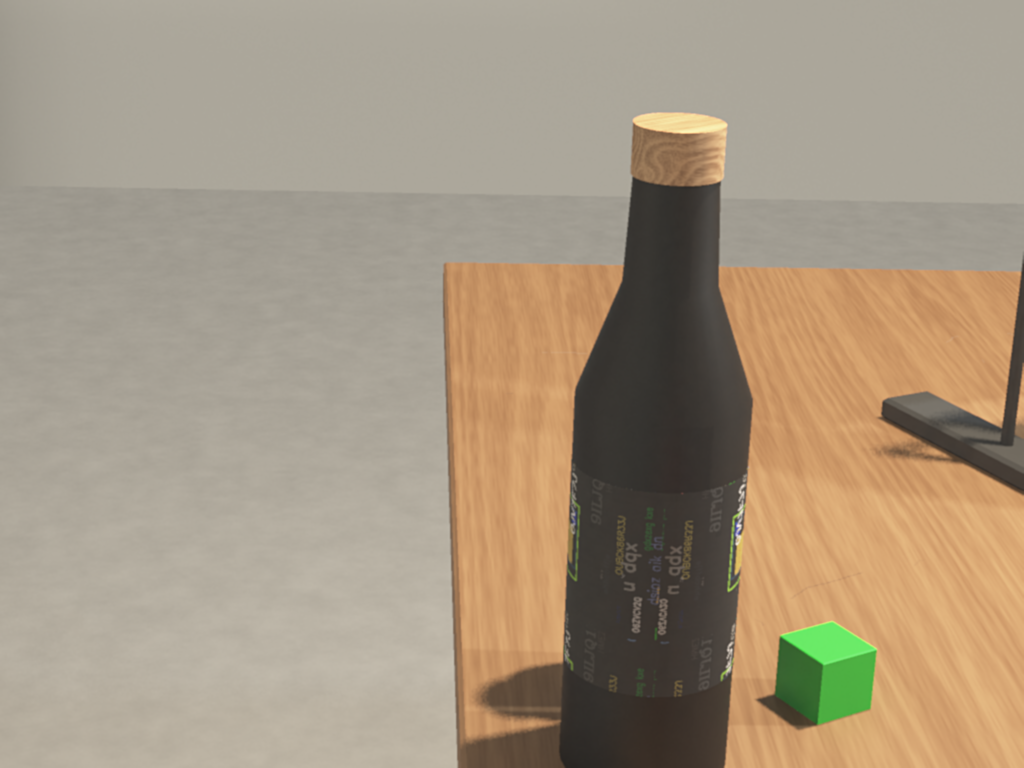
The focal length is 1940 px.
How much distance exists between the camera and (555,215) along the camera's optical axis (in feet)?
16.306

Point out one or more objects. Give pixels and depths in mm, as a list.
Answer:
- block (825, 672): 715 mm

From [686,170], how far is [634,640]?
6.27 inches

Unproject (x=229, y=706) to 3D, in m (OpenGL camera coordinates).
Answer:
(-0.373, -0.426, -2.559)

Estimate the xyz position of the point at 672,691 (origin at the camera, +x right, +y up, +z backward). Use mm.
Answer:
(54, -104, -657)

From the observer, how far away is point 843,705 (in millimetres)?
726

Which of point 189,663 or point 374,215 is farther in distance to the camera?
point 374,215

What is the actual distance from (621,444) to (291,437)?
9.423ft

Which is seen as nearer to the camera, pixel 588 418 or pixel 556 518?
pixel 588 418

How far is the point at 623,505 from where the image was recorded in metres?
0.636

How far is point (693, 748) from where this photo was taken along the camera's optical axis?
66.8 centimetres

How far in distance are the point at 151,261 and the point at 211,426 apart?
1.073 m

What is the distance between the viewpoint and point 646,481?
631 millimetres

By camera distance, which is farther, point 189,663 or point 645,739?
point 189,663

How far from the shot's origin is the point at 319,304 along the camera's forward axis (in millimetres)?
4208

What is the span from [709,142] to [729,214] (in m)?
4.465

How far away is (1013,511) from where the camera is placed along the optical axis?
36.11 inches

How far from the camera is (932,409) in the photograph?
1.010 metres
